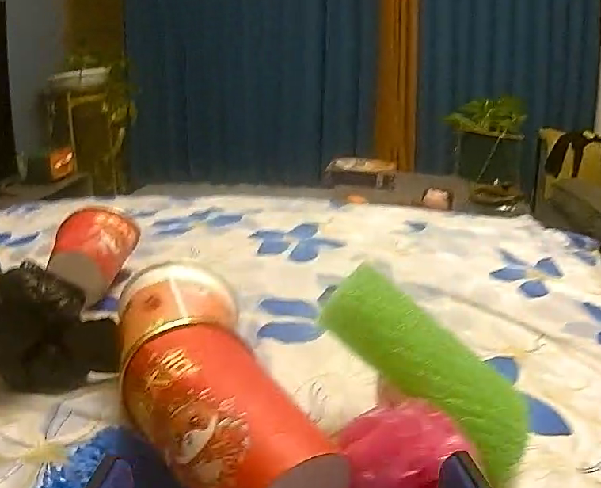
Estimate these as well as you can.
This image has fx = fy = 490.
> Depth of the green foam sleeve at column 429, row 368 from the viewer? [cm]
That's 19.5 cm.
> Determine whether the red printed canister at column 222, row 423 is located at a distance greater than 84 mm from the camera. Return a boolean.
true
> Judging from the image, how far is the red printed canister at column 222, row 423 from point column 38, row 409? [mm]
Approximately 154 mm.
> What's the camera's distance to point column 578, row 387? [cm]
26.7 cm or so.
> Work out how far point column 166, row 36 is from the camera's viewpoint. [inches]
Its depth is about 120.6 in.
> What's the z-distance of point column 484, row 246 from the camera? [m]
Maybe 0.494 m.
